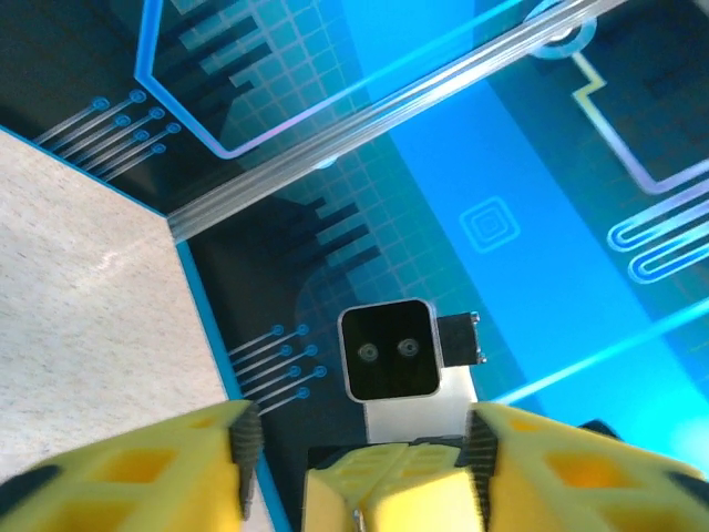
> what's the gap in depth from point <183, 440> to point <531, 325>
About 568 millimetres.
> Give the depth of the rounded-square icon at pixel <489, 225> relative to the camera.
About 687 millimetres.
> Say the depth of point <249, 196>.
About 772 millimetres.
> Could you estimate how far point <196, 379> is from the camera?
About 589 millimetres.
